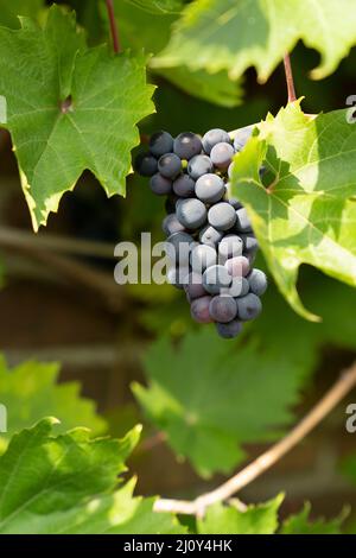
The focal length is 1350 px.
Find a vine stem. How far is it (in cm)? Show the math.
Pixel: (290, 78)
Edge pixels: (286, 54), (292, 101)
Span in the image = √((292 − 286)² + (101 − 54)²) = 47 px
Actual span ≈ 2.6 cm
Depth = focal length × actual span ÷ span in the image = 1350 × 2.6 ÷ 47 = 74.7 cm
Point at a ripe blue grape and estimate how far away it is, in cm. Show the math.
Pixel: (207, 226)
Edge pixels: (183, 133), (235, 335)
Span in the image = √((235 − 183)² + (335 − 133)²) = 209 px
Actual span ≈ 11.1 cm
Depth = focal length × actual span ÷ span in the image = 1350 × 11.1 ÷ 209 = 71.7 cm
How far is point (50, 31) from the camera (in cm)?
76.4
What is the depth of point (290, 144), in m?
0.728
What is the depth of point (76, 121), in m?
0.753
